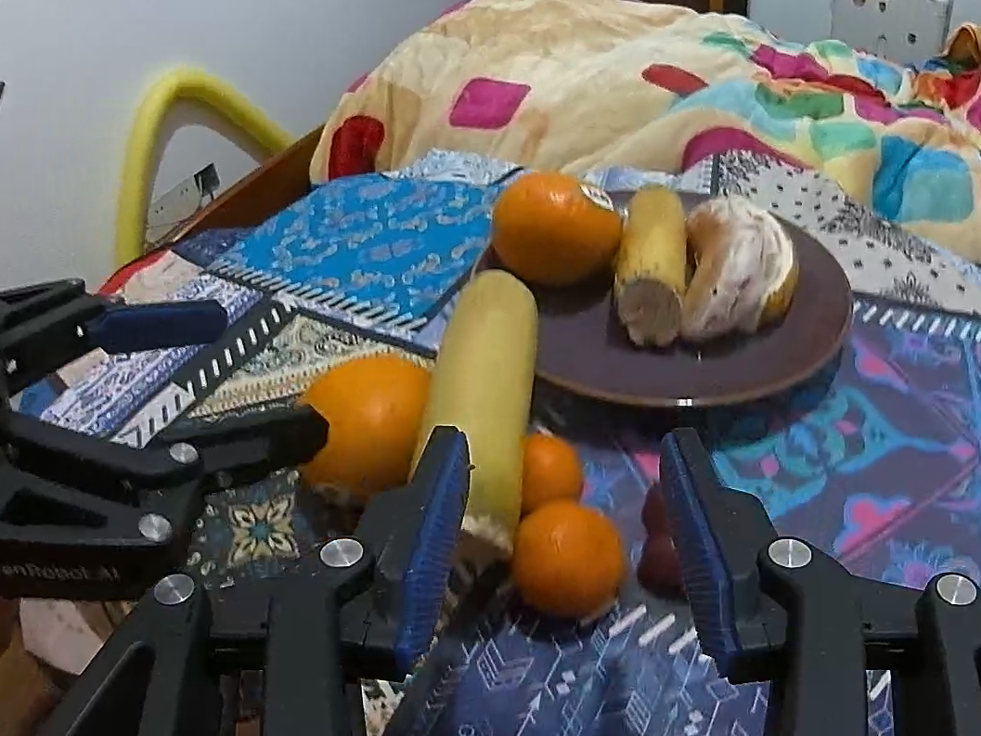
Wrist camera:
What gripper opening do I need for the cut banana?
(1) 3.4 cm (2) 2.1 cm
(1)

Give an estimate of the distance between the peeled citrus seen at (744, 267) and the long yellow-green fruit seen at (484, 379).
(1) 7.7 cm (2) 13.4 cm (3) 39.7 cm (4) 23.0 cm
(2)

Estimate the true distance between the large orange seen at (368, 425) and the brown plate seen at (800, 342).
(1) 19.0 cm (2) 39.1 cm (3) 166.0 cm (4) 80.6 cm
(1)

